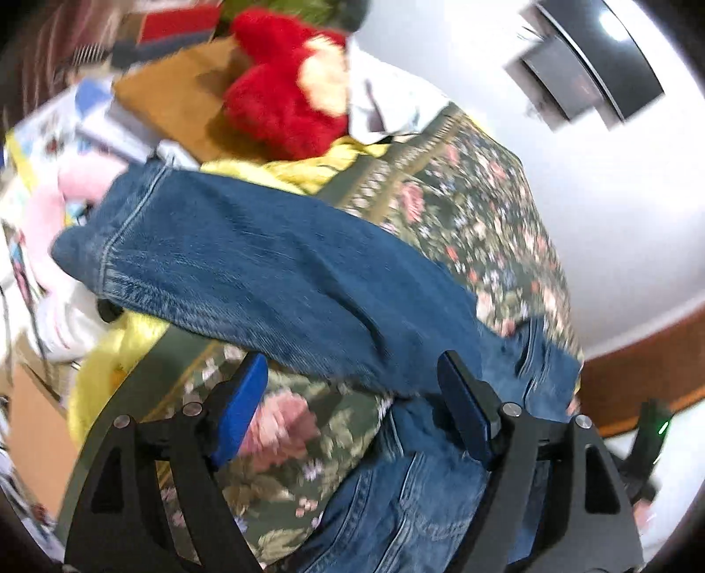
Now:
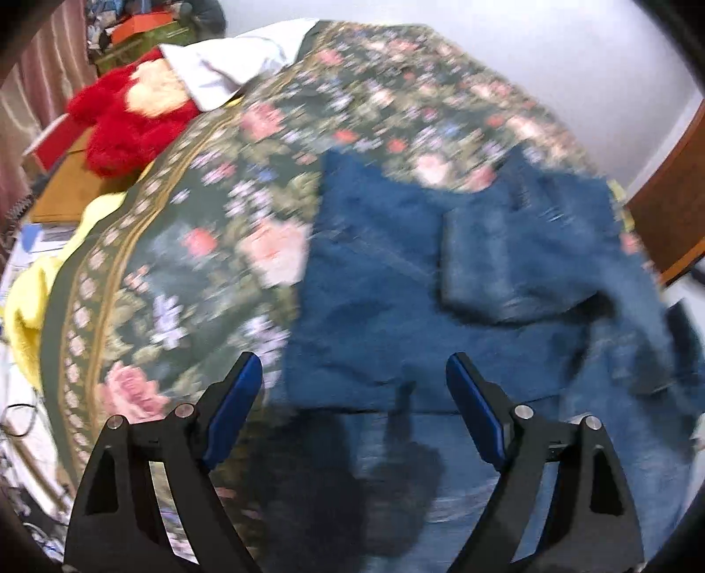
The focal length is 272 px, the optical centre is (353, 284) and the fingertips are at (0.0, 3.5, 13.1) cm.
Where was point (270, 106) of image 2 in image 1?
[421, 193]
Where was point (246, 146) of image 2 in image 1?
[405, 230]
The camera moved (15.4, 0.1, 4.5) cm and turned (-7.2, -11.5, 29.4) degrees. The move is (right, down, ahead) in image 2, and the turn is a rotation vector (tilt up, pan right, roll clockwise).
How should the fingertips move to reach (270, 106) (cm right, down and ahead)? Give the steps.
In image 1: (421, 193)
Lens distortion: too large to triangulate
Estimated depth ≈ 23.8 cm
Right of the camera ≈ -8.9 cm
Down from the camera ≈ -19.3 cm
From the fingertips = (right, down, depth) − fingertips = (-8.9, -19.3, 23.8) − (0.0, 3.5, 13.1) = (-8.9, -22.8, 10.7) cm
Between the fingers? no
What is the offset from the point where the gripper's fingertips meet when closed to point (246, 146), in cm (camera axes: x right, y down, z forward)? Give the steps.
In image 1: (405, 230)
Lens distortion: too large to triangulate
Estimated depth ≈ 20.2 cm
Right of the camera ≈ -9.4 cm
Down from the camera ≈ -12.0 cm
From the fingertips = (right, down, depth) − fingertips = (-9.4, -12.0, 20.2) − (0.0, 3.5, 13.1) = (-9.4, -15.5, 7.1) cm
Between the fingers? no
